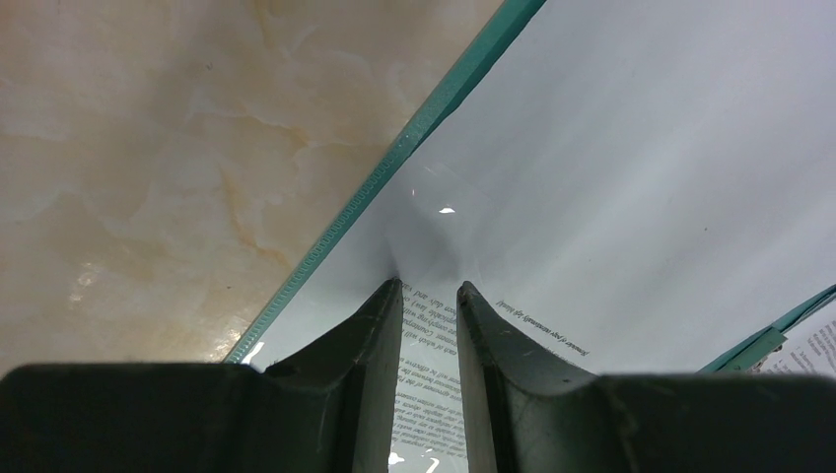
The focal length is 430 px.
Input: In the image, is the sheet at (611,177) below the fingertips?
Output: no
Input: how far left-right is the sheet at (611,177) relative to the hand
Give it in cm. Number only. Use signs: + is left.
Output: -6.8
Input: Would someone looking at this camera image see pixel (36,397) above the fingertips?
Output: no
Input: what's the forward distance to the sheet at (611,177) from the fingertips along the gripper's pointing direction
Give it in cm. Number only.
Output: 3.4
